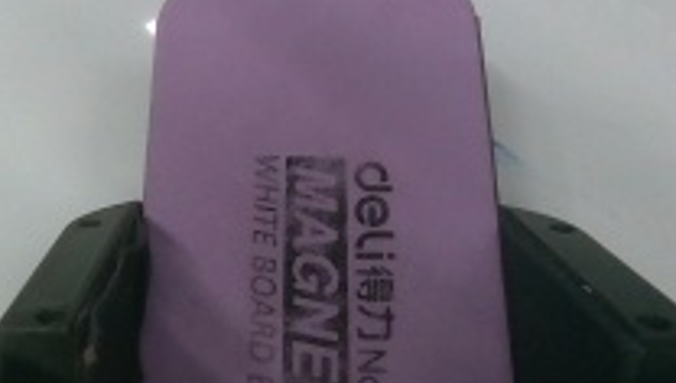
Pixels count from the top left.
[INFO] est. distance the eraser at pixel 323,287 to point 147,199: 1 inch
